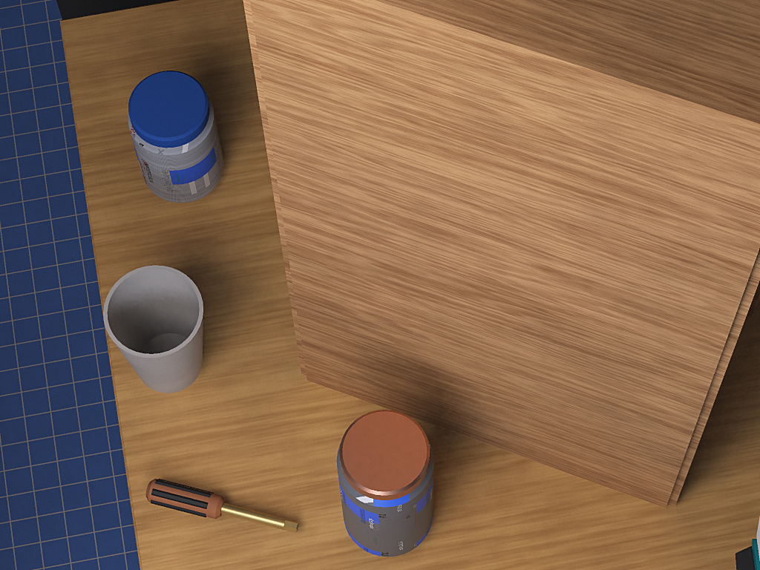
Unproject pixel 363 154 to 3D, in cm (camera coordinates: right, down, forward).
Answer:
(-1.0, -7.5, 116.9)

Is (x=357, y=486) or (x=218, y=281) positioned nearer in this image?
(x=357, y=486)

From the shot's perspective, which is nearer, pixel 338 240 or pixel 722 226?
pixel 722 226

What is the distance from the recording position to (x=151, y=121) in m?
1.533

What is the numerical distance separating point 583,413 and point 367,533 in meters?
0.181

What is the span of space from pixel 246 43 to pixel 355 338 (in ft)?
1.149

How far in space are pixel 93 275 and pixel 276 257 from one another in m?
0.785

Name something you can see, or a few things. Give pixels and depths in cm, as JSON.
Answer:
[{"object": "jar", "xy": [386, 482], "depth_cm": 137.4}, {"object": "screwdriver", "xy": [208, 505], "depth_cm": 150.6}]

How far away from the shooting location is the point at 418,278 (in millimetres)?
1303

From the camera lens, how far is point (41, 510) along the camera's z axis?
88.13 inches

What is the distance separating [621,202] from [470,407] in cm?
40.7

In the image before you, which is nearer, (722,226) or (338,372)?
(722,226)

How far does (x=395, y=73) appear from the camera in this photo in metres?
1.069

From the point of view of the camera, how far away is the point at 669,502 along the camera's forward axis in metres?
1.513

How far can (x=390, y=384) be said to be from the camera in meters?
1.502

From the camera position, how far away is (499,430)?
1502mm

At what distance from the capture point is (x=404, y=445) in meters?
1.385

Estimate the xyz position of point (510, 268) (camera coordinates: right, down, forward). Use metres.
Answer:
(0.079, -0.010, 1.235)
